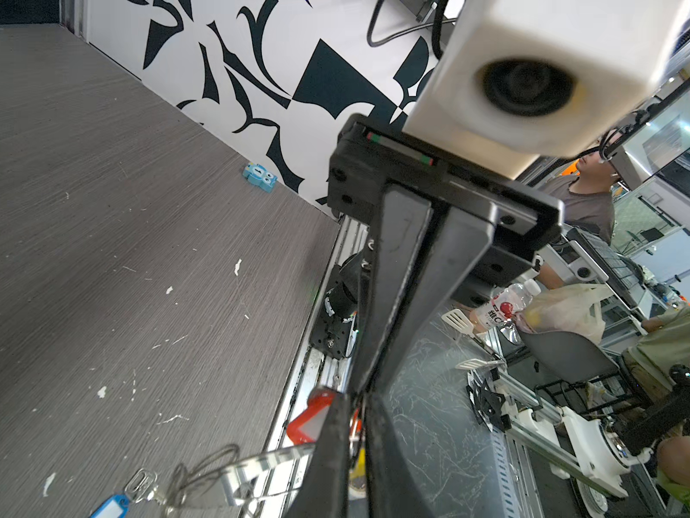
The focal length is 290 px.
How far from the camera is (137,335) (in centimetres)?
37.7

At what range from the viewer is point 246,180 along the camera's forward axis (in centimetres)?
65.7

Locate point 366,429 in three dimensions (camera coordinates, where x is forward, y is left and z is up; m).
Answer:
(0.079, -0.006, -0.043)

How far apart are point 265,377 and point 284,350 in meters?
0.052

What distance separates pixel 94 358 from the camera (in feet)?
1.123

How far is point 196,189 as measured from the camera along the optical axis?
56.1 centimetres

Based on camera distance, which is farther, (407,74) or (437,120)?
(407,74)

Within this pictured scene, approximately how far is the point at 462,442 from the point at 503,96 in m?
0.652

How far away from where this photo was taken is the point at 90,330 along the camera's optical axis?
0.355 m

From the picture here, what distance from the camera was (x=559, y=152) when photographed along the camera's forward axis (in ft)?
0.215

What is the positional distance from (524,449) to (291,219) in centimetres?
71.8

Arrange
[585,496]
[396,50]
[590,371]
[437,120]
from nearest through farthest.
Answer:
[437,120] < [396,50] < [585,496] < [590,371]

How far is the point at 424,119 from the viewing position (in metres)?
0.109

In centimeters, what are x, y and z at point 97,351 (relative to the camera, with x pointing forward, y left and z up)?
(34.7, 28.3, -9.8)

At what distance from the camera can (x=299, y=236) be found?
25.49 inches

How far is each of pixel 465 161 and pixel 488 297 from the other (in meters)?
0.069

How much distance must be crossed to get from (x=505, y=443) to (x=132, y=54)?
1.177m

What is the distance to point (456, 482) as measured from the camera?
1.666ft

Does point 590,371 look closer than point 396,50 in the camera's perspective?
No

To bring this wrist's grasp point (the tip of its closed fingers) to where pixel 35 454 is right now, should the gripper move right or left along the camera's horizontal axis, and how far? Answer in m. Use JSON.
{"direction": "left", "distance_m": 0.285}

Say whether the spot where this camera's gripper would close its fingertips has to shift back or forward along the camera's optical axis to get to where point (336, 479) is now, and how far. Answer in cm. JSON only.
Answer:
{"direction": "back", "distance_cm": 3.3}

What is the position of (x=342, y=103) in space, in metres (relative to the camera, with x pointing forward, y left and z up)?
(0.649, 0.004, 0.333)

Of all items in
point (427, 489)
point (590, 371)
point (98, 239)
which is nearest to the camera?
point (98, 239)

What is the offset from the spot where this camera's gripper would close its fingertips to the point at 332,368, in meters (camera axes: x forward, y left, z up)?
(0.406, 0.023, -0.127)

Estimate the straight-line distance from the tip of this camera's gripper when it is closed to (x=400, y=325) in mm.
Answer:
31

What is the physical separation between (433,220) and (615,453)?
93.9cm

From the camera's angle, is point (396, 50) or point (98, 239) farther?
point (396, 50)
